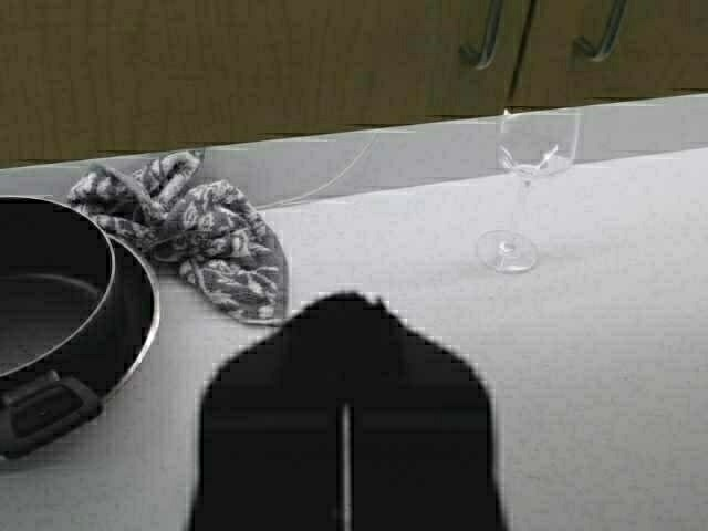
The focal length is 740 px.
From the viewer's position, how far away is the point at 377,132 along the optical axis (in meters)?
0.832

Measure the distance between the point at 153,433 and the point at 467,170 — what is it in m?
0.501

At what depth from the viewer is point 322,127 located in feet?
2.656

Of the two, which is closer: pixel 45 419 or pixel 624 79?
pixel 45 419

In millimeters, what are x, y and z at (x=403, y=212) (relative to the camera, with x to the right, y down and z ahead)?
(55, -90, 889)

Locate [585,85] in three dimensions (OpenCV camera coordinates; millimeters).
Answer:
(278, -245, 891)

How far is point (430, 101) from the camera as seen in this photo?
829 mm

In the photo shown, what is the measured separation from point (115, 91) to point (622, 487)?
59.4cm

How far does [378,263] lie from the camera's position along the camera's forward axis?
822mm

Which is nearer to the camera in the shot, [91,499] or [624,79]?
[91,499]

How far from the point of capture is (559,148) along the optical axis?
0.694m

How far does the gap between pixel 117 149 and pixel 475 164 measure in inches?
16.78

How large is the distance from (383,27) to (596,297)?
1.207ft

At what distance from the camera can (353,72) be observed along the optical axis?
2.541 ft

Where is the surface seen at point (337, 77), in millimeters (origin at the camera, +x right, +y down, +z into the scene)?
(-21, -221, 773)

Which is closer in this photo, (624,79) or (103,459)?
(103,459)

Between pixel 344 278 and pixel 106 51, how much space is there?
327 mm

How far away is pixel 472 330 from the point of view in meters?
0.756

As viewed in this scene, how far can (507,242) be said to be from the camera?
2.821ft

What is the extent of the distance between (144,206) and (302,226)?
0.200 meters

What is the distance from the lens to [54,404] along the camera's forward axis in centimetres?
55.1
